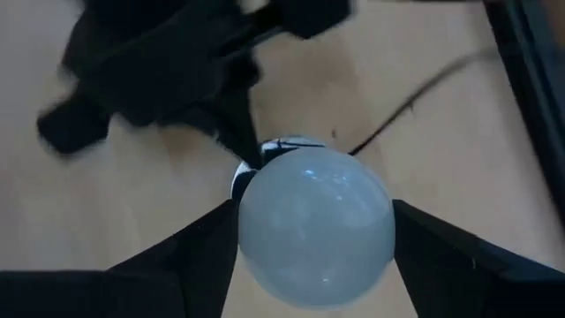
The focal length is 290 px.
Input: How far away does the white globe located at (315, 224) sit from the point where this was shot? Roughly is fine.
Output: 10 cm.
